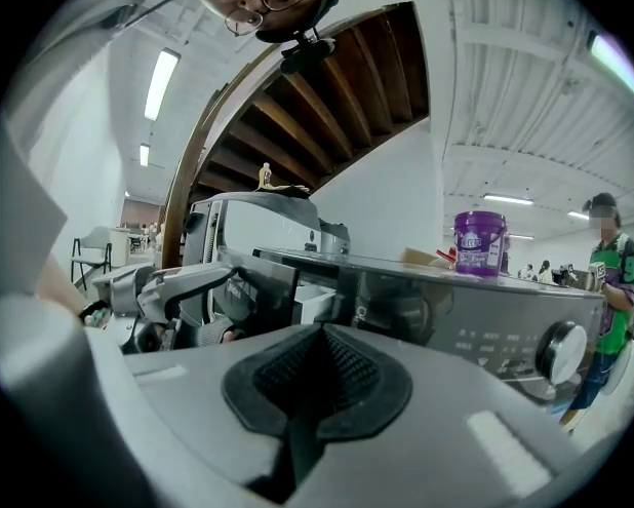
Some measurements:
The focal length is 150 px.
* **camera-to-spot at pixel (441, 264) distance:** 62.5 centimeters.
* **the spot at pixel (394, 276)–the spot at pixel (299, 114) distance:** 145.1 centimeters.
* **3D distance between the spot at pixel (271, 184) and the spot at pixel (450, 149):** 245.3 centimeters.
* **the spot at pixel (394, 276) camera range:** 13.6 centimeters.
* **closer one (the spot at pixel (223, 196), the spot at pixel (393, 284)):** The spot at pixel (393, 284).
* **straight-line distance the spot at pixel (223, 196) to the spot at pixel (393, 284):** 71.6 centimeters.
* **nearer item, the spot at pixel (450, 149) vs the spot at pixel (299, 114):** The spot at pixel (299, 114).
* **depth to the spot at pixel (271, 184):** 153.1 centimeters.
